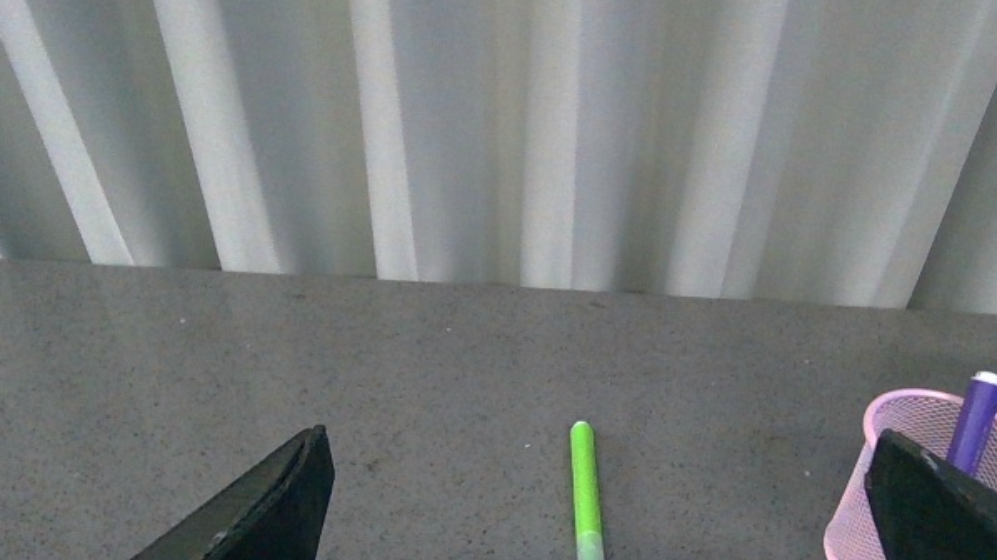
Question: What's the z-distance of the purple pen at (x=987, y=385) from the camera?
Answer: In camera coordinates, the purple pen at (x=987, y=385) has a depth of 350 mm.

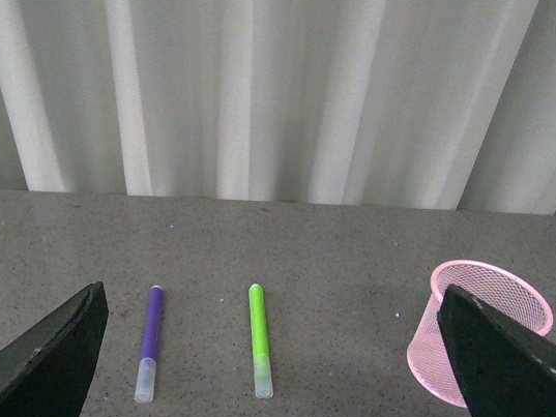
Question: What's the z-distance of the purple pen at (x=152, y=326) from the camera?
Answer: In camera coordinates, the purple pen at (x=152, y=326) has a depth of 412 mm.

